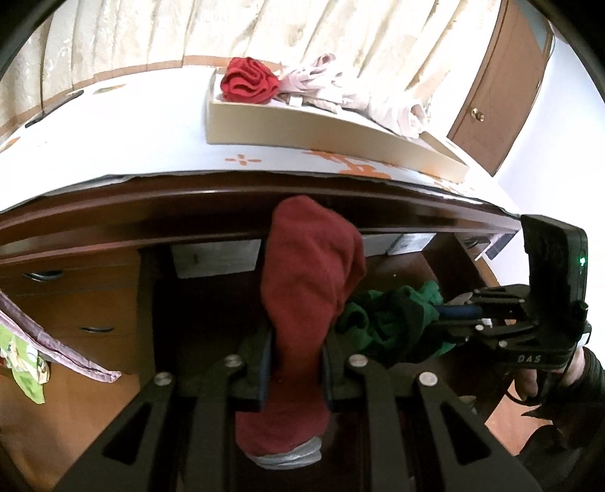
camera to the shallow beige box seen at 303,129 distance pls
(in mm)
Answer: 147 mm
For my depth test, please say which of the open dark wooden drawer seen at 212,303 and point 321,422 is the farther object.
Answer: the open dark wooden drawer seen at 212,303
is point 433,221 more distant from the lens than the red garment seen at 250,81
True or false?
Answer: true
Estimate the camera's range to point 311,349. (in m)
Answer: 0.095 m
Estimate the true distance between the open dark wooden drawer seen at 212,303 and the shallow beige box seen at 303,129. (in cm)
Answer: 18.8 cm
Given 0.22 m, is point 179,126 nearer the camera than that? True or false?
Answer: true
